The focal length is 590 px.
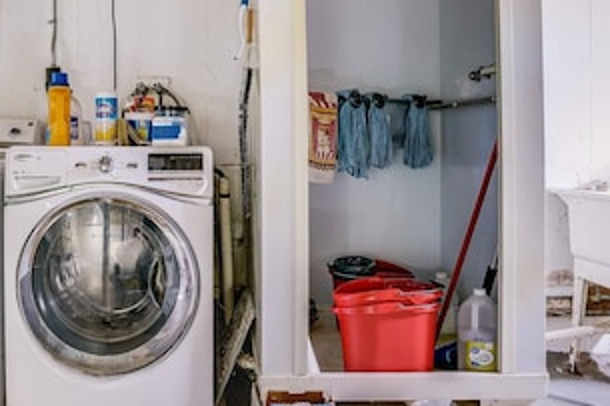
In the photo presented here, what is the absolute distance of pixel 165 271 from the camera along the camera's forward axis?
205 centimetres

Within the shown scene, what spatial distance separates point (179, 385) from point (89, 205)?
68 centimetres

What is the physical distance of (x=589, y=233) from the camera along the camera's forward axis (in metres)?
2.74

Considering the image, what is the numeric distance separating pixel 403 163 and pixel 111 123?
1349 millimetres

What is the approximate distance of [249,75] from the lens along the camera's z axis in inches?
91.3

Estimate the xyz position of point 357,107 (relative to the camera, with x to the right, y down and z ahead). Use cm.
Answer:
(21, -43, 265)

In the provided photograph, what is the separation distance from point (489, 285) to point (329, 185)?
869mm

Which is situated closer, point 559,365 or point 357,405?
point 357,405

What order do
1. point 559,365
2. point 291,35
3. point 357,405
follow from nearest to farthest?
1. point 291,35
2. point 357,405
3. point 559,365

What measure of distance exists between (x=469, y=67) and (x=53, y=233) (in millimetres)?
1682

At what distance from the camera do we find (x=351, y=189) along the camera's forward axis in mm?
2782

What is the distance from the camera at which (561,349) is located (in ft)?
10.3

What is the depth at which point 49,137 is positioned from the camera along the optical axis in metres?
2.33

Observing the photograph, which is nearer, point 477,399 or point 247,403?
point 477,399

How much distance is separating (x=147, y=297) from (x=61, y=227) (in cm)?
40

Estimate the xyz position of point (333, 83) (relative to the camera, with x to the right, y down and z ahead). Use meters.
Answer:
(0.11, -0.56, 2.73)

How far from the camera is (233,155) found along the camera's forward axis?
276 cm

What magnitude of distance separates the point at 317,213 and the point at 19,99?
4.97ft

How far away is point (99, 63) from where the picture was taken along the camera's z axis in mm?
2655

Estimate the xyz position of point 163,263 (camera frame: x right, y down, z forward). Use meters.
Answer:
(-0.51, 0.21, 2.05)

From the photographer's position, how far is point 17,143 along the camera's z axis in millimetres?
2289

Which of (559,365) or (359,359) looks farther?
(559,365)

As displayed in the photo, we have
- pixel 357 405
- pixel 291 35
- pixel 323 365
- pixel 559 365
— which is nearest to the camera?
pixel 291 35
